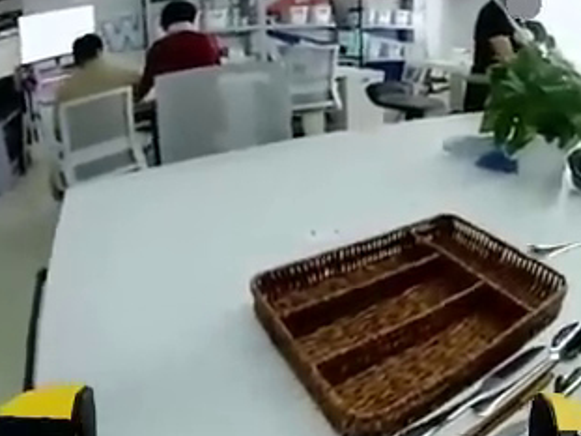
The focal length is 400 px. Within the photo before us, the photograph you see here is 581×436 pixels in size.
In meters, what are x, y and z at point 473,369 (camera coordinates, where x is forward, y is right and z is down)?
(0.351, 0.185, 0.157)

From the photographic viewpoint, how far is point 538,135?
0.782 meters

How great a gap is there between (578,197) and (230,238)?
787 millimetres

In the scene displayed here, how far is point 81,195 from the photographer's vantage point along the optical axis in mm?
923

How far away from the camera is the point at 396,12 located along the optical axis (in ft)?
17.844

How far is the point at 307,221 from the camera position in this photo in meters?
0.727

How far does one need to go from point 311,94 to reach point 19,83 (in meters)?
3.963

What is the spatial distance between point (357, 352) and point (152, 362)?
235mm

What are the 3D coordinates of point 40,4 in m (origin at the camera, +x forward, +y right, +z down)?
(4.212, -3.679, -2.996)

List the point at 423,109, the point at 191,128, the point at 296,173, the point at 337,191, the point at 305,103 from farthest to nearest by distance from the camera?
the point at 305,103
the point at 423,109
the point at 191,128
the point at 296,173
the point at 337,191

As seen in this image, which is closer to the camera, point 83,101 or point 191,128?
point 191,128

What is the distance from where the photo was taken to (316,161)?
103.7 cm

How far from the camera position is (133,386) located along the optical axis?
1.261 ft

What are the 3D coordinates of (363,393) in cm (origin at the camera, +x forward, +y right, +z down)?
(37.0, 7.2, 18.0)

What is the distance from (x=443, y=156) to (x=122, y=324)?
922 millimetres

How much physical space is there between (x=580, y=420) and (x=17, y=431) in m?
0.142

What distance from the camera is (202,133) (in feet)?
4.249

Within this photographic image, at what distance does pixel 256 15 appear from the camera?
5.064 meters

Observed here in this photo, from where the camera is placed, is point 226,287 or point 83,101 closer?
point 226,287

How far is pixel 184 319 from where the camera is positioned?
0.494 m

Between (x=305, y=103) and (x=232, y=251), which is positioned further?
(x=305, y=103)

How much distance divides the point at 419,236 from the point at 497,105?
48.1cm

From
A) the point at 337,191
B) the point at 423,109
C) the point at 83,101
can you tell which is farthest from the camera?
the point at 423,109
